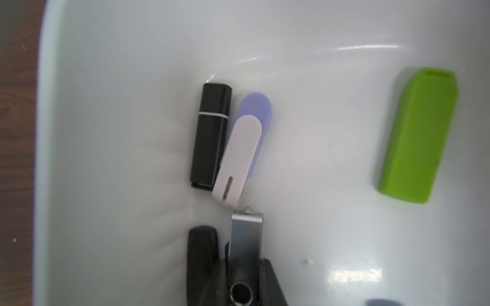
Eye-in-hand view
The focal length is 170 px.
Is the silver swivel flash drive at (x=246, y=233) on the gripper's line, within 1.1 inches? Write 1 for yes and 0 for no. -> 1
